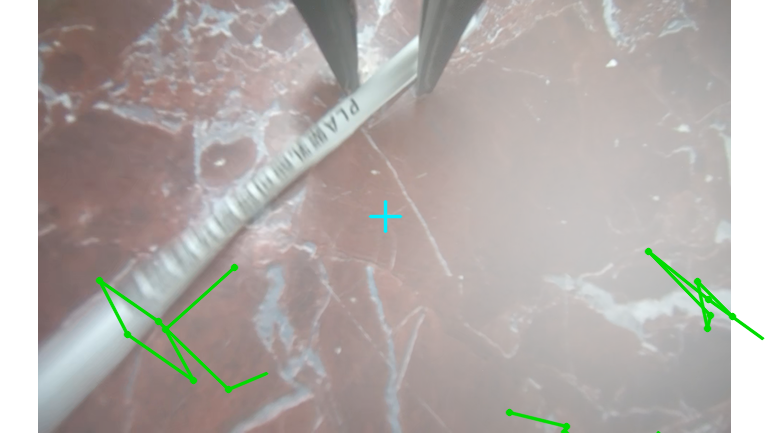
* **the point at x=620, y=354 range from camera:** 8cm.
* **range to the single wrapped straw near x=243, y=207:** 8cm.
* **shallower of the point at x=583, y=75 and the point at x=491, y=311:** The point at x=491, y=311.
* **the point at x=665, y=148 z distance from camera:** 10cm.
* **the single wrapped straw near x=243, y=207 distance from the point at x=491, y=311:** 9cm.
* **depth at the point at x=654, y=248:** 9cm.
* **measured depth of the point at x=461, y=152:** 9cm.
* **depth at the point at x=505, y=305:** 8cm.
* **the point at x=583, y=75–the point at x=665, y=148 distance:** 4cm.
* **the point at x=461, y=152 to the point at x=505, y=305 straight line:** 5cm.
